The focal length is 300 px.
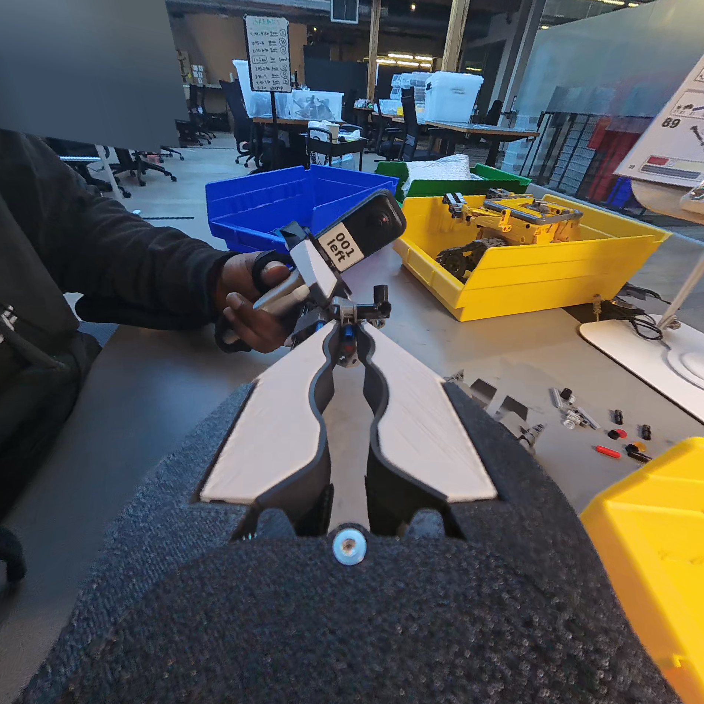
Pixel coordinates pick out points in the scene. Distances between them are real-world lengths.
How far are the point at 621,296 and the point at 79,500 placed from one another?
0.68 metres

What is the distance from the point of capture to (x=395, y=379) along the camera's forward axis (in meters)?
0.10

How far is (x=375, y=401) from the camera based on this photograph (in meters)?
0.11

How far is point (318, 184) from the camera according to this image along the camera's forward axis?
26.20 inches

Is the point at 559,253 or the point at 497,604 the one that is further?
the point at 559,253

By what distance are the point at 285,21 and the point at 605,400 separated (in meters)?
2.44

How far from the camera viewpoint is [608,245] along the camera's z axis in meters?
0.36

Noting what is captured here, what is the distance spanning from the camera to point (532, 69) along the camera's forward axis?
4.52 metres

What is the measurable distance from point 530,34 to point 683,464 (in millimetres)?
6892

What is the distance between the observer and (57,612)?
6.17 inches

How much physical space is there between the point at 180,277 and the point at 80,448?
16.9 cm

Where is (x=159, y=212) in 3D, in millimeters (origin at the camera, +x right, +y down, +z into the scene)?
(-1754, -1273, 2744)

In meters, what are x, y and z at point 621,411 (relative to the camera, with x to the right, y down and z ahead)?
(0.256, 0.057, 0.282)

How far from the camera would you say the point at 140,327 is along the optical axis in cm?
34.9

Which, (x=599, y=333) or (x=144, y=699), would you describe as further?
(x=599, y=333)

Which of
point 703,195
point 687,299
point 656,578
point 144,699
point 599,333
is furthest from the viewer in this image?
point 687,299

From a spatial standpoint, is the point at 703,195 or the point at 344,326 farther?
the point at 703,195

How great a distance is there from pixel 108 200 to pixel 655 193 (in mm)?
583

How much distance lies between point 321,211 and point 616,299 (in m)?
0.46

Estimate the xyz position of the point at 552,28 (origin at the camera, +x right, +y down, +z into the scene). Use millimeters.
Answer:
(2807, -4524, 4179)

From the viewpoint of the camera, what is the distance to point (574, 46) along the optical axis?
12.987ft

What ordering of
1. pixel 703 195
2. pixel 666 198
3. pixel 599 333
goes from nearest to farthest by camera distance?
pixel 703 195 < pixel 666 198 < pixel 599 333

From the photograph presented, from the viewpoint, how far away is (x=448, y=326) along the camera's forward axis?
380 mm
